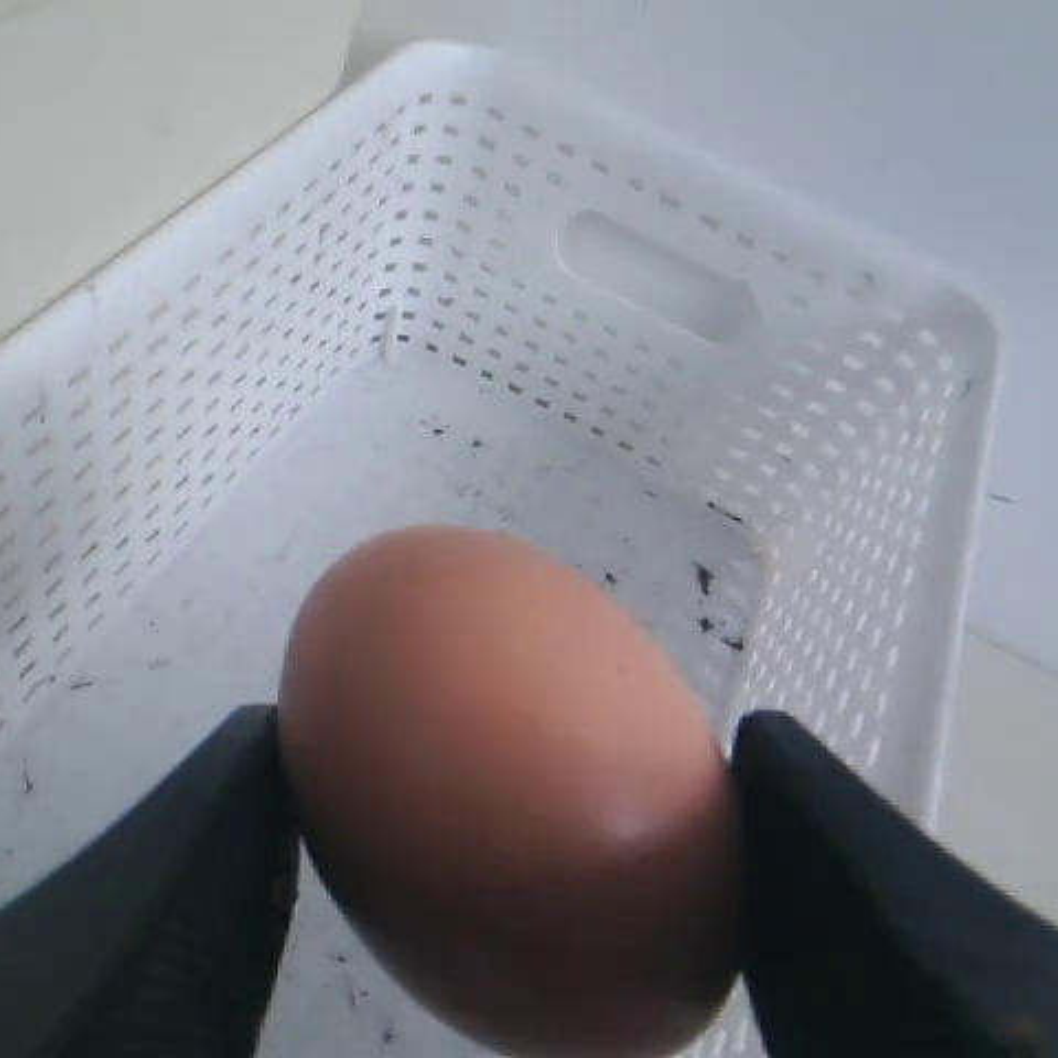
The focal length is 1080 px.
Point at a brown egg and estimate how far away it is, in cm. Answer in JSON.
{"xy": [508, 772], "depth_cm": 9.4}
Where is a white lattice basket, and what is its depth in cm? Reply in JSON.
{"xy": [479, 303], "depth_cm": 28.4}
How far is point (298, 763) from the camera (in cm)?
10.4
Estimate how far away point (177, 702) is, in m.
0.22
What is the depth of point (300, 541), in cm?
25.3
